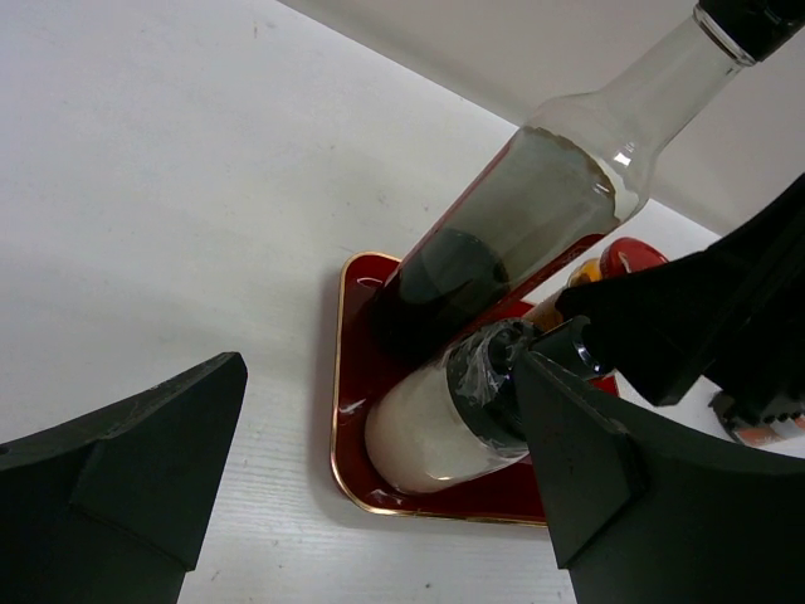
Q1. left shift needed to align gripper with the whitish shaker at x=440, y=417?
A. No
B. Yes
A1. A.

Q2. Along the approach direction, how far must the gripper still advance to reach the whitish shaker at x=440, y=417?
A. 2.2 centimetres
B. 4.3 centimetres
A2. A.

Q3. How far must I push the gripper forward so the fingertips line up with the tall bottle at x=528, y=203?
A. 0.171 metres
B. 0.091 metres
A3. B.

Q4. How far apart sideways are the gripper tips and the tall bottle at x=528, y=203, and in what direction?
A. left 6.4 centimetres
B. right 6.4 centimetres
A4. B.

